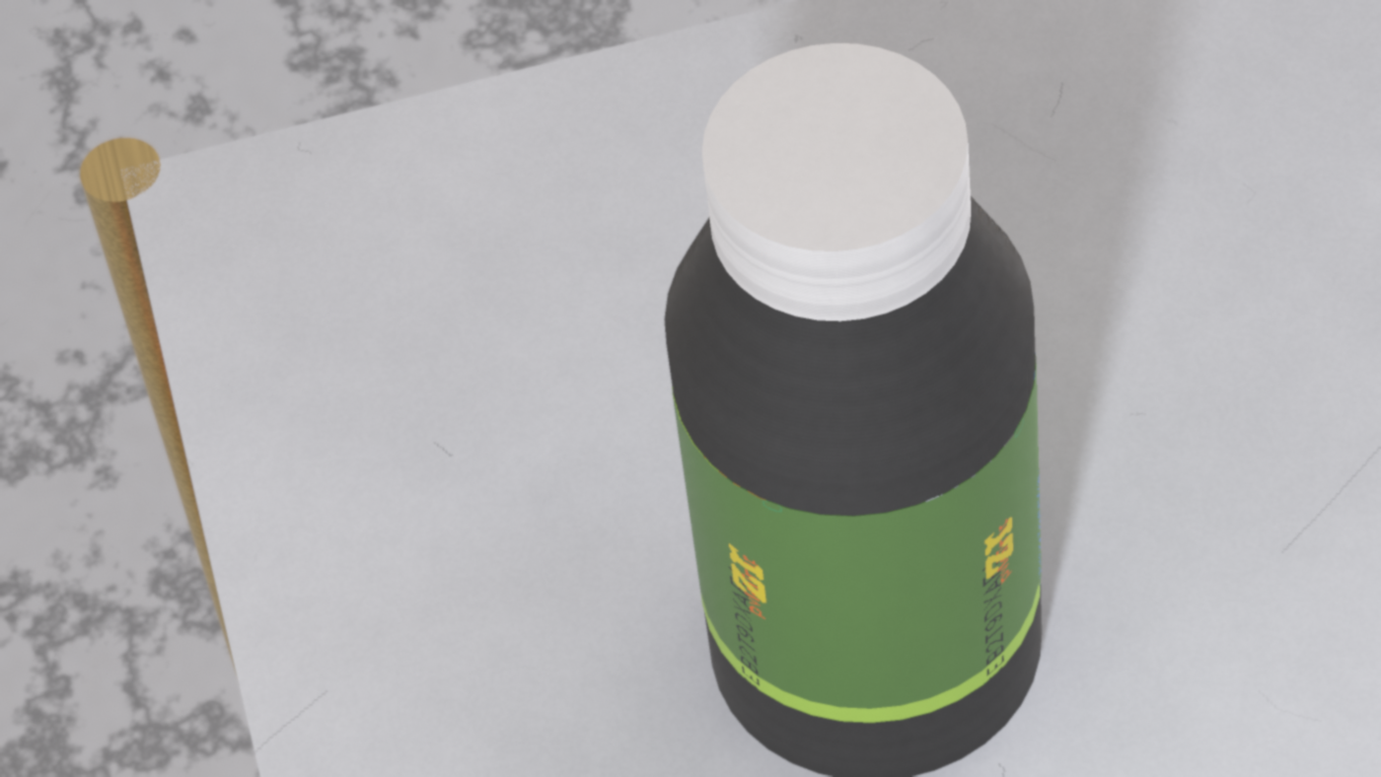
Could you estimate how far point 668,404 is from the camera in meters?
0.60

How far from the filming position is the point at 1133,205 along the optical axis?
61.0cm

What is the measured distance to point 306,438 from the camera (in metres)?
0.60

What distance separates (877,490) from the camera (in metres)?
0.51

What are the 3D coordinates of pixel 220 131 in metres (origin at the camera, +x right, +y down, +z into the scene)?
(-0.252, -0.138, 2.320)

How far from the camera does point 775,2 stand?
234.1 cm

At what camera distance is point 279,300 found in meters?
0.61

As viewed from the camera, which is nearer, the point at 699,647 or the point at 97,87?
the point at 699,647

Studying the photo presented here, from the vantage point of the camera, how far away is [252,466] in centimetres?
59.6

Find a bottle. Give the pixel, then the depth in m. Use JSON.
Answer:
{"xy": [857, 420], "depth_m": 0.498}

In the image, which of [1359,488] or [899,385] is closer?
[899,385]

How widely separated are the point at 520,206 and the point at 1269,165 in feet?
0.35

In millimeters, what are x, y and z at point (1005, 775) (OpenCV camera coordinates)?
(41, 50, 559)

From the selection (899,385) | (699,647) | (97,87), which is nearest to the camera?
(899,385)

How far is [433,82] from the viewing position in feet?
7.64

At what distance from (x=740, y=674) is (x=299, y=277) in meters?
0.10

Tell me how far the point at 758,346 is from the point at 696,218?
0.12m

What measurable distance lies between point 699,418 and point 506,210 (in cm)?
11.7
